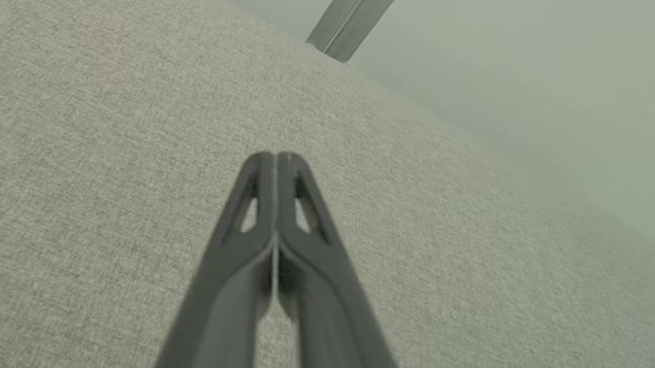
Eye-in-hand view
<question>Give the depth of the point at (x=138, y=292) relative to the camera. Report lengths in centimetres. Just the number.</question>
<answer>18.9</answer>
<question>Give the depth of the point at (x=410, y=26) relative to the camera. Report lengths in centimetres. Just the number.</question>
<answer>74.3</answer>
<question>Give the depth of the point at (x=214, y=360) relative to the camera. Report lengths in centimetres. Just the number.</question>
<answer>6.4</answer>
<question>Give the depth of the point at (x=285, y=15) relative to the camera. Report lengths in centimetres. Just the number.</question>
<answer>72.7</answer>
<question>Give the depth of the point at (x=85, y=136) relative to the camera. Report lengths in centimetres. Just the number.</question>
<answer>21.8</answer>
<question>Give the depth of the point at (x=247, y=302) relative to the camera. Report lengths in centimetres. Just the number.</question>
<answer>7.4</answer>
